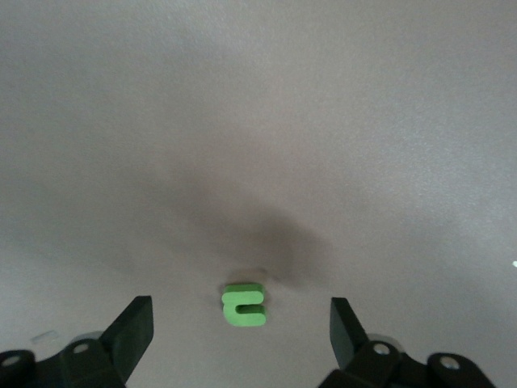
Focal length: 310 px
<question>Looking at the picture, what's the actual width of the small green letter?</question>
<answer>0.8 inches</answer>
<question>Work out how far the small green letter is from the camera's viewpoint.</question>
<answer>7.2 inches</answer>
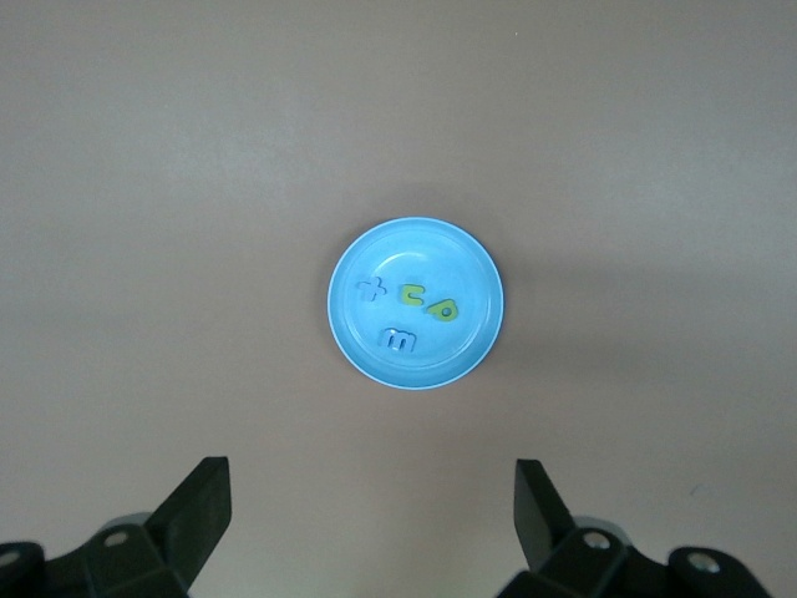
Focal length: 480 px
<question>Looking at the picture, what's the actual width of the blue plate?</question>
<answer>7.8 inches</answer>
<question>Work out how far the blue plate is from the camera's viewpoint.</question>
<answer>22.2 inches</answer>
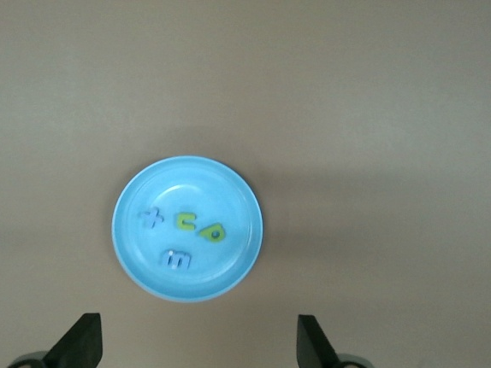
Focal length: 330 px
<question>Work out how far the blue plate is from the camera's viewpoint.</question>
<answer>18.2 inches</answer>
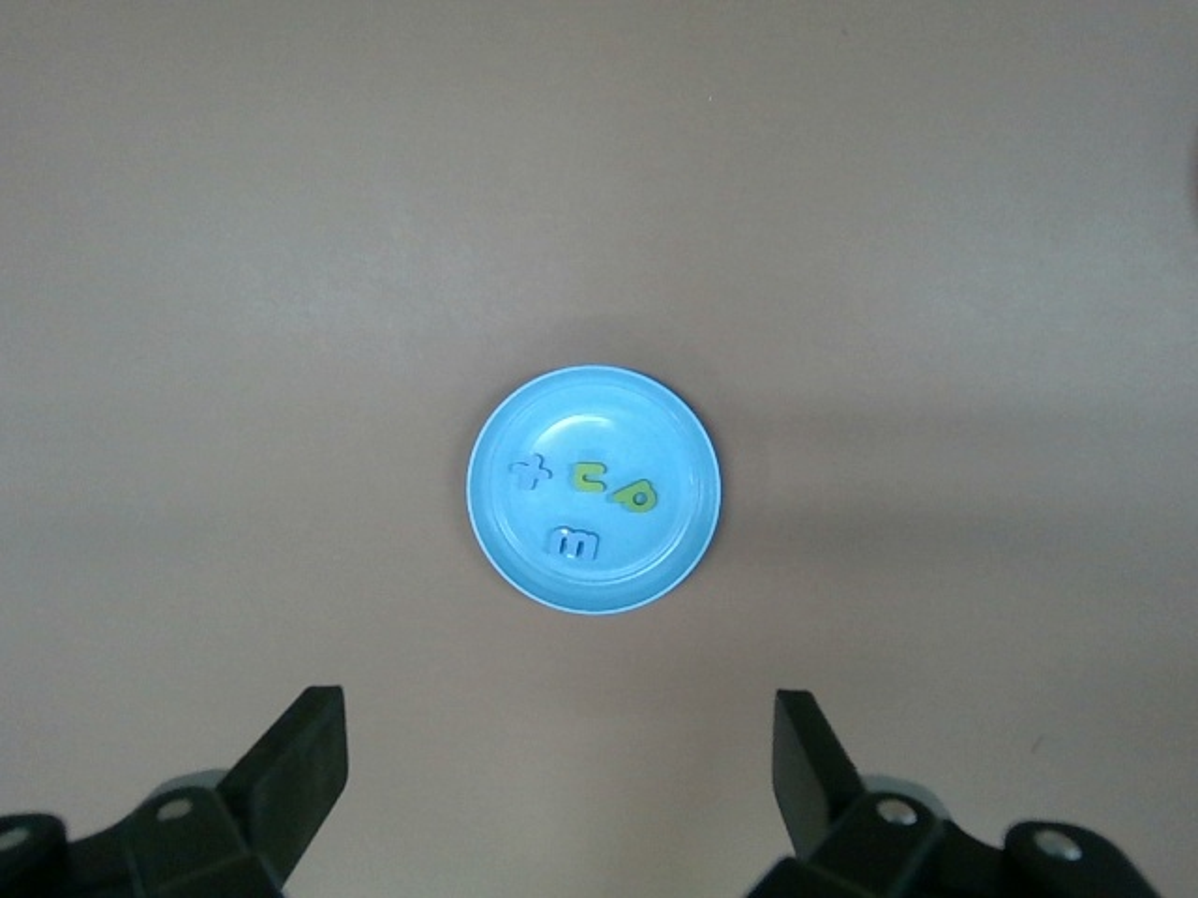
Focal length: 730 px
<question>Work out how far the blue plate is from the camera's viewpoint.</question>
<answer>23.2 inches</answer>
